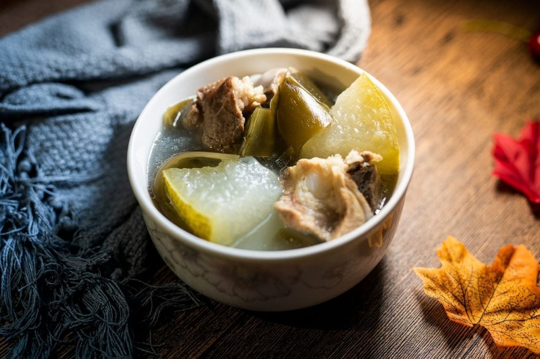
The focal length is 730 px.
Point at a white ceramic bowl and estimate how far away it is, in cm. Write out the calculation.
Location: (266, 266)
Opposite edges: (196, 66), (317, 303)
Apparent size = √((317 - 196)² + (303 - 66)²) = 266 px
Real size ≈ 11.7 cm
Distance from the camera = focal length × real size / apparent size = 730 × 11.7 / 266 = 32.1 cm
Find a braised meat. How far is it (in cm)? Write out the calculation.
Location: (322, 197)
Opposite edges: (275, 202), (360, 193)
Apparent size = √((360 - 275)² + (202 - 193)²) = 85 px
Real size ≈ 3.8 cm
Distance from the camera = focal length × real size / apparent size = 730 × 3.8 / 85 = 32.6 cm
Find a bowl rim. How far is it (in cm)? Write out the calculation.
Location: (269, 254)
Opposite edges: (131, 181), (414, 157)
Apparent size = √((414 - 131)² + (181 - 157)²) = 284 px
Real size ≈ 12.2 cm
Distance from the camera = focal length × real size / apparent size = 730 × 12.2 / 284 = 31.4 cm
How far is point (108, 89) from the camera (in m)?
0.440
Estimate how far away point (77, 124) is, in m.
0.409
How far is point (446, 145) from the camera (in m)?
0.425
